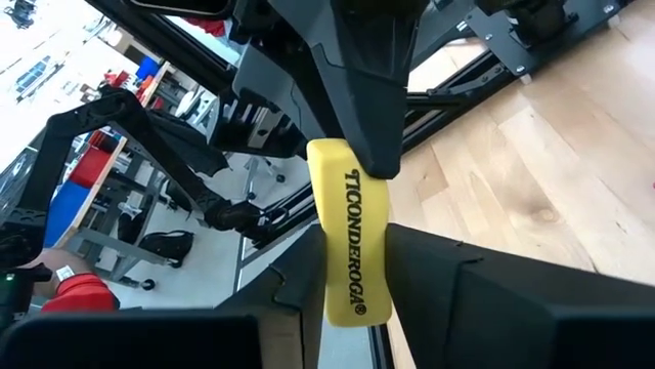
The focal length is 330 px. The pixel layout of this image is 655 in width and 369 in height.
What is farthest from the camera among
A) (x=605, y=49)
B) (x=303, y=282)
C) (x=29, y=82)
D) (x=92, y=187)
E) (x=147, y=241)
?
(x=29, y=82)

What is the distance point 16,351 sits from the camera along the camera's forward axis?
0.035 meters

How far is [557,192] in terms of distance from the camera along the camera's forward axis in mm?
357

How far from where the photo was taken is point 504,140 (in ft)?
1.430

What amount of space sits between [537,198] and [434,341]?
0.369 metres

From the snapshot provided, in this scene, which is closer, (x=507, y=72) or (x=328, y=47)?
(x=328, y=47)

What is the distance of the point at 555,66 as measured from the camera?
434 millimetres

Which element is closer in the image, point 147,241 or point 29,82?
point 147,241

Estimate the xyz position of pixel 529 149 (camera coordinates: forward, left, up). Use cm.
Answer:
(40.5, -24.7, 4.2)

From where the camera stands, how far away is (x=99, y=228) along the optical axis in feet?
10.873

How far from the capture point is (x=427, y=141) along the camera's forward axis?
0.536 meters

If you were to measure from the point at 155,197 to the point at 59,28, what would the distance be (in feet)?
8.201

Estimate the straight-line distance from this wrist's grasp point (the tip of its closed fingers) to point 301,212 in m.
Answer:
0.558

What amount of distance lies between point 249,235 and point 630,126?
633 mm

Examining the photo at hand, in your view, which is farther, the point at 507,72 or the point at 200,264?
the point at 200,264

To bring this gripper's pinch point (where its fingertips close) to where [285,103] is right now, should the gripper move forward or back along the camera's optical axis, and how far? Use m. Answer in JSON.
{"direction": "forward", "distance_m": 0.033}

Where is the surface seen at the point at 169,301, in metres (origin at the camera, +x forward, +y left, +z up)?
(3.202, 1.533, -1.146)

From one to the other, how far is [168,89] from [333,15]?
183.64 inches

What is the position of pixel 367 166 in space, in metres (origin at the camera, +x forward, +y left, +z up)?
(0.095, -0.012, 0.005)

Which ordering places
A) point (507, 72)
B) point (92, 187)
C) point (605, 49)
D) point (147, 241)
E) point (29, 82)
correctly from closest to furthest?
point (605, 49) → point (507, 72) → point (92, 187) → point (147, 241) → point (29, 82)

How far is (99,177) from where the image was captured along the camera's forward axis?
3.044 m

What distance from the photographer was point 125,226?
345.1 cm

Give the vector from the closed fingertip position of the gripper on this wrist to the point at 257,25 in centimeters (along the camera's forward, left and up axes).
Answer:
(2.9, 4.0, 8.4)

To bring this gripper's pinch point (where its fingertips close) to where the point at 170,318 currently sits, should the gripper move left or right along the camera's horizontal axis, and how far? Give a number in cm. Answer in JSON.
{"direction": "left", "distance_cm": 2.7}

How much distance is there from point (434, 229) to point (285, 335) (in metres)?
0.425

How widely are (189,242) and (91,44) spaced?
295.0cm

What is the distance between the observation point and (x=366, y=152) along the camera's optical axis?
0.312ft
